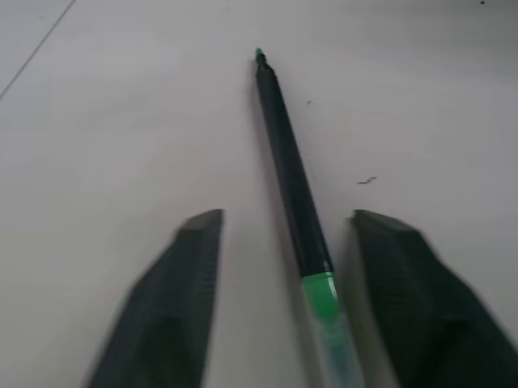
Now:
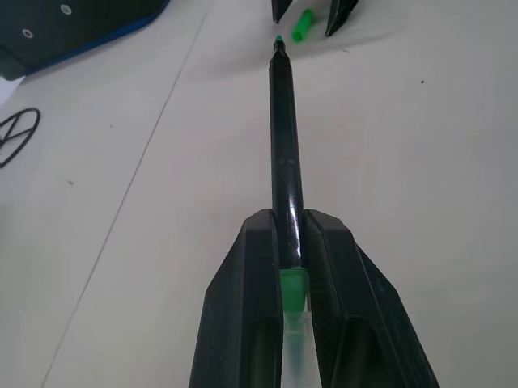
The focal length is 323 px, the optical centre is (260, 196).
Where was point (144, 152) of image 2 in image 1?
[54, 27]
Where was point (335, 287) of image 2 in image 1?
on the gripper
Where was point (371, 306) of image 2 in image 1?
on the gripper
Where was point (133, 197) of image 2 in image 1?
[28, 86]
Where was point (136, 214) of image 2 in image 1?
[29, 111]
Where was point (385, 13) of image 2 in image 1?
out of view
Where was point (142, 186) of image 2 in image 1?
[44, 72]
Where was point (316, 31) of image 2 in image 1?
out of view
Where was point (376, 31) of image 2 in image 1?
out of view
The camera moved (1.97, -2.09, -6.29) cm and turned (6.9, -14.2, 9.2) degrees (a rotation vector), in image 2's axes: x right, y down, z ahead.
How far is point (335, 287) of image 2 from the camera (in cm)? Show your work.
Same point in image 1: it moves with the camera, so can't triangulate
Depth ≈ 6.3 cm
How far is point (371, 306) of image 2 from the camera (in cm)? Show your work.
Same point in image 1: it moves with the camera, so can't triangulate
Depth ≈ 6.1 cm
